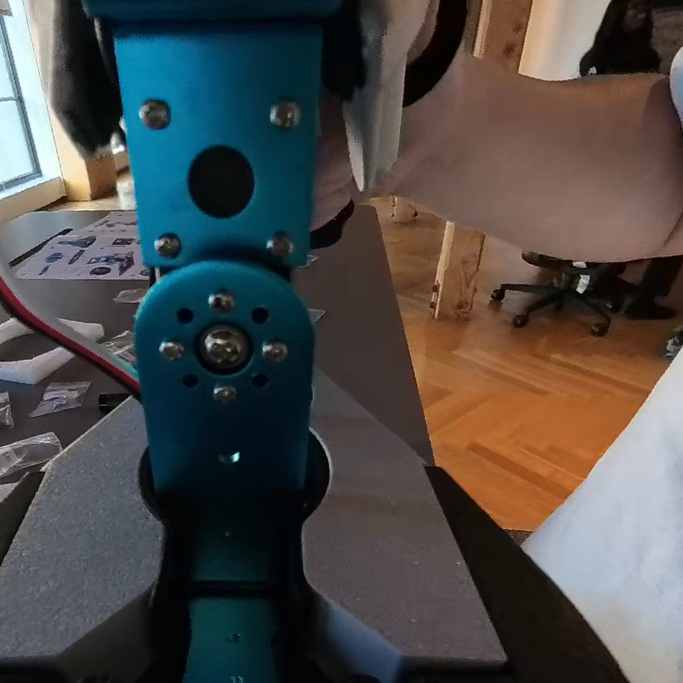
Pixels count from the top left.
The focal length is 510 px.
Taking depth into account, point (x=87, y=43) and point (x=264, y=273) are 3.9 cm apart.
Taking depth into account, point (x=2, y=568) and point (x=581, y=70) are 428.0 cm apart.
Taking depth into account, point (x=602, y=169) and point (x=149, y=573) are 32.5 cm apart.
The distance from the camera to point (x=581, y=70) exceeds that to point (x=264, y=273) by 368.5 cm.
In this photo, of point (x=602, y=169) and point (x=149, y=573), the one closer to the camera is point (x=149, y=573).
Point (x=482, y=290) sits 376.8 cm from the camera.
